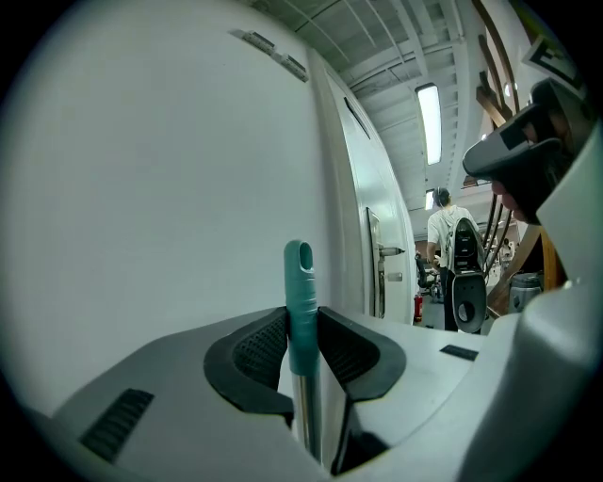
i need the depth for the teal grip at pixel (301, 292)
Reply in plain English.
The teal grip at pixel (301, 292) is at a depth of 3.6 inches.

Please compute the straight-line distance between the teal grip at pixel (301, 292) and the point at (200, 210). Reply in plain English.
The distance of the teal grip at pixel (301, 292) from the point at (200, 210) is about 3.7 inches.

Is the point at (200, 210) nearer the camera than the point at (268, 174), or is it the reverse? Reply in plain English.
In this photo, of the point at (200, 210) and the point at (268, 174), the one closer to the camera is the point at (200, 210).

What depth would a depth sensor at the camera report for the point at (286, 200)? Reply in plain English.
Along the camera's viewing axis, the point at (286, 200) is 6.2 inches out.

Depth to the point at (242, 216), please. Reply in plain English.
The distance from the camera to the point at (242, 216) is 4.6 inches.

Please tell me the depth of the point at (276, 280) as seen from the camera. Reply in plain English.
In camera coordinates, the point at (276, 280) has a depth of 5.2 inches.

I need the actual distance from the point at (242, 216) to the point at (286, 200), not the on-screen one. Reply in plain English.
Straight-line distance, the point at (242, 216) to the point at (286, 200): 2.3 inches.

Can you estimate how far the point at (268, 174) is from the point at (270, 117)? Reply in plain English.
The real-world distance between the point at (270, 117) and the point at (268, 174) is approximately 3.9 inches.

